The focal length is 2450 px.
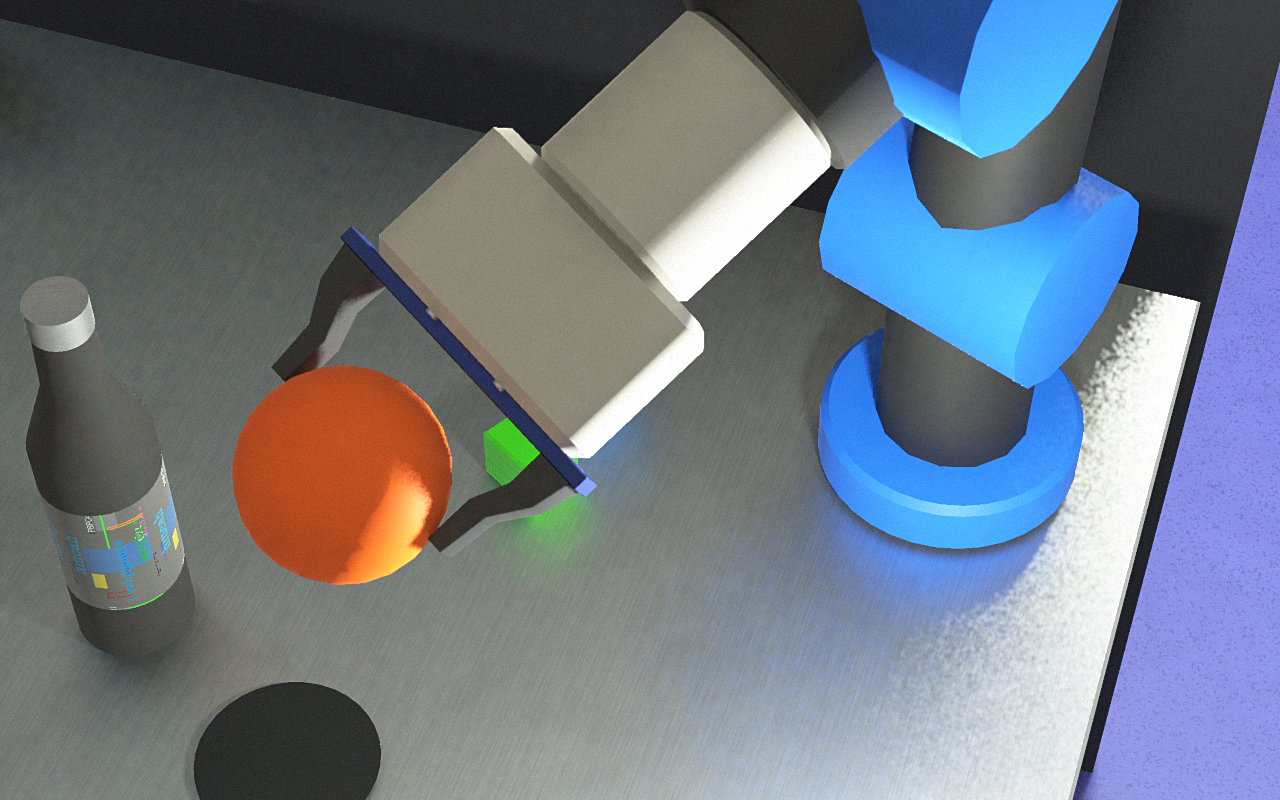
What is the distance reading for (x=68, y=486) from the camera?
3.710 feet

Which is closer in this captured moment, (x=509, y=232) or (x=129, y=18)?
(x=509, y=232)

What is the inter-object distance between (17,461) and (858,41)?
2.207 feet

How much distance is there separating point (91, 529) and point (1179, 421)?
2.839 ft

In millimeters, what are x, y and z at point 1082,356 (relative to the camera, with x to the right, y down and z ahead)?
(247, -24, 1365)

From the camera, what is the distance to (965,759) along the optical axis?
3.920 feet

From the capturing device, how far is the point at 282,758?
1.190 meters

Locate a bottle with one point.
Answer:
(102, 482)

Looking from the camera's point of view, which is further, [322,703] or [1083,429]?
[1083,429]

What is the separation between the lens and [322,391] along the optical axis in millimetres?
809

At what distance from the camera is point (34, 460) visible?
3.723 ft

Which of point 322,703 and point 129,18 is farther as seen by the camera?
point 129,18

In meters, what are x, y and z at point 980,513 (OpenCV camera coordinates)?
(0.174, 0.058, 1.253)

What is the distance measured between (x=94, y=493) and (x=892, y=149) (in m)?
0.408

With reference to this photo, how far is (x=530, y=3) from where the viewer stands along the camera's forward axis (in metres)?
1.642

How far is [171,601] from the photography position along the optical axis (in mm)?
1220

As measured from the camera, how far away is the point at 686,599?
1257mm

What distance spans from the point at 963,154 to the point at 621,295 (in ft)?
1.141
